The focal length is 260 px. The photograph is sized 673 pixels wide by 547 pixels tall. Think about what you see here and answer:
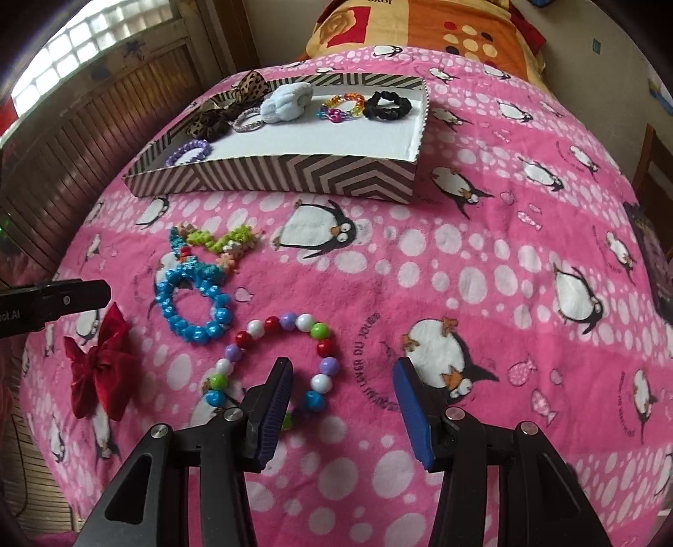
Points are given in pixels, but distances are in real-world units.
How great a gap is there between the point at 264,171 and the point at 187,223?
0.076 meters

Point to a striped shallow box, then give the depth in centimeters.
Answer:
[294,177], 16.9 centimeters

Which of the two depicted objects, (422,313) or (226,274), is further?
(226,274)

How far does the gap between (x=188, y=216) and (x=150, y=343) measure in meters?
0.116

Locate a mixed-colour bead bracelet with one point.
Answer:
[272,324]

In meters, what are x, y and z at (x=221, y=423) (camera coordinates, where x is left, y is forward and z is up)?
(0.037, 0.069, -0.040)

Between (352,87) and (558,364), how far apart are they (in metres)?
0.372

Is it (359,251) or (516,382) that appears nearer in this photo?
(516,382)

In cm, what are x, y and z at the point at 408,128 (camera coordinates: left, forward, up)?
(-7.2, 21.8, 17.6)

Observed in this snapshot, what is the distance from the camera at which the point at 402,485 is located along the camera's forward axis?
0.308 feet

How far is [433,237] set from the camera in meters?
0.154

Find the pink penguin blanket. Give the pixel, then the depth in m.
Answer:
(483, 274), 0.138 m

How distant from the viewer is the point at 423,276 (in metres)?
0.142

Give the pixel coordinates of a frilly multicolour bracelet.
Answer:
[210, 244]

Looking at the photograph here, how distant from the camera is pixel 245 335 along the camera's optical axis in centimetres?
13.0

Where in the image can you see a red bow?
[98,378]

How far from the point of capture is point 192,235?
0.176m

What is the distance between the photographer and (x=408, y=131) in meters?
0.215

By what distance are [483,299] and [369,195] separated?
0.102 m

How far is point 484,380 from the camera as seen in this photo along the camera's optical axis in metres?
0.111

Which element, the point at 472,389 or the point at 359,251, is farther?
the point at 359,251

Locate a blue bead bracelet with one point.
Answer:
(195, 303)

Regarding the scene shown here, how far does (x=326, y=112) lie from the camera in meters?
0.244
